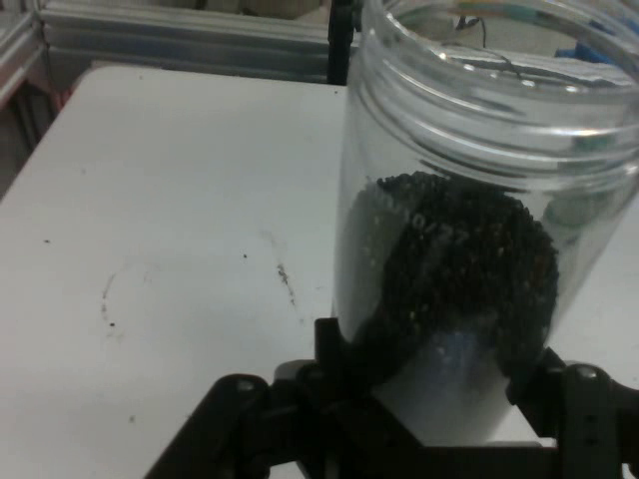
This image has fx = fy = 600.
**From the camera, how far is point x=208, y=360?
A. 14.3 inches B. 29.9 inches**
A. 14.3 inches

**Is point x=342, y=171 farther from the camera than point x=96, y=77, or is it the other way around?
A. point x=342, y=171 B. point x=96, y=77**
B. point x=96, y=77

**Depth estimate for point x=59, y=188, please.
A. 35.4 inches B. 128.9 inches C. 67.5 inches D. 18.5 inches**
D. 18.5 inches

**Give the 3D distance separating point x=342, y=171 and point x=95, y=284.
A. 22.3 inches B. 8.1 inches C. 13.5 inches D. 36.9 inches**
B. 8.1 inches

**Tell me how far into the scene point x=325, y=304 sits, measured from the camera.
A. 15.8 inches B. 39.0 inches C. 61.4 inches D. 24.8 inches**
A. 15.8 inches

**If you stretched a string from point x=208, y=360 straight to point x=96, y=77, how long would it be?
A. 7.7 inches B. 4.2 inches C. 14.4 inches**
C. 14.4 inches

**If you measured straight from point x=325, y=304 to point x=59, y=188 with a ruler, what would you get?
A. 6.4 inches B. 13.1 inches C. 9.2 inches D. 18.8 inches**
C. 9.2 inches

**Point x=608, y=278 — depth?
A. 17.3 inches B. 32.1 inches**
A. 17.3 inches

